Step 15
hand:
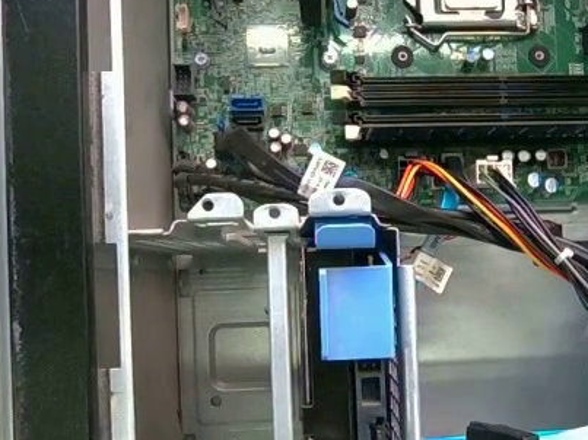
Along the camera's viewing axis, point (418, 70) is 31.0 centimetres out.
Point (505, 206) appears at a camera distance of 26.1 centimetres.
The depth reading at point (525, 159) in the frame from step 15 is 29.3 centimetres.
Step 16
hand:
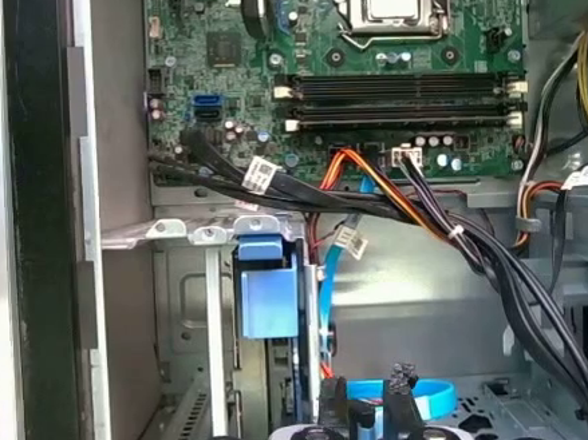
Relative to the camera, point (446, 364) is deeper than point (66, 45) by 18.3 centimetres.
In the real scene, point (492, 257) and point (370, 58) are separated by 14.9 centimetres, point to point.
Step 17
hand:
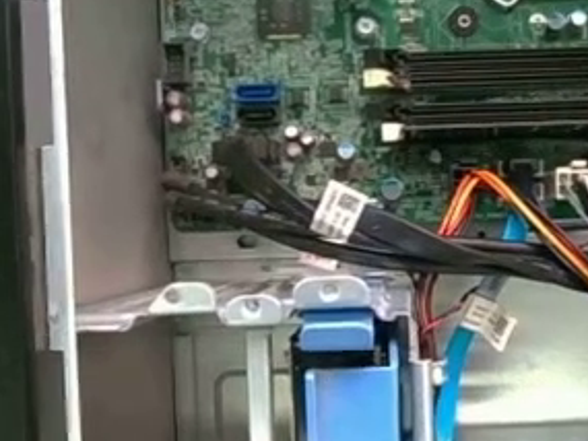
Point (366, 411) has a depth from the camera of 18.7 centimetres.
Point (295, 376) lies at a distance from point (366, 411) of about 1.9 centimetres.
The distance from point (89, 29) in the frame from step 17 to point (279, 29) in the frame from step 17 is 9.1 centimetres.
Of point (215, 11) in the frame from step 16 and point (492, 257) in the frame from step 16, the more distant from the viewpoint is point (215, 11) in the frame from step 16.
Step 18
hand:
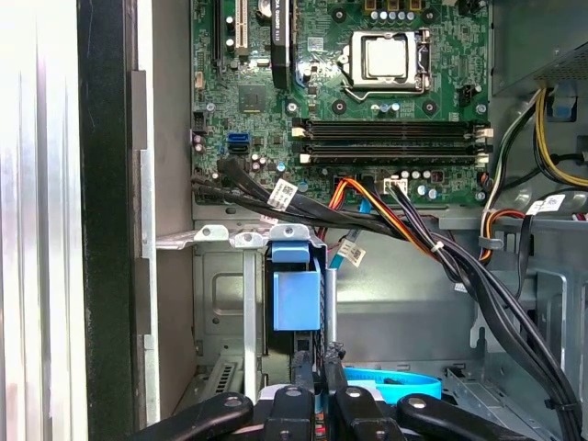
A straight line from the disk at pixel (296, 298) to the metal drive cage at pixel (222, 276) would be 16.9 centimetres long.
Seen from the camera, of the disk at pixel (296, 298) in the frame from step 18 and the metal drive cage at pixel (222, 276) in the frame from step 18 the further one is the metal drive cage.
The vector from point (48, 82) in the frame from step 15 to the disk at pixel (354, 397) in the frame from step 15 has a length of 11.5 centimetres.
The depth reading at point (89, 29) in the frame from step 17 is 26.2 centimetres.
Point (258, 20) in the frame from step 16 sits 27.5 centimetres from the camera.
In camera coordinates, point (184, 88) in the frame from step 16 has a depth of 33.9 centimetres.
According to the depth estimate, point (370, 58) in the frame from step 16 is 33.7 centimetres from the camera.
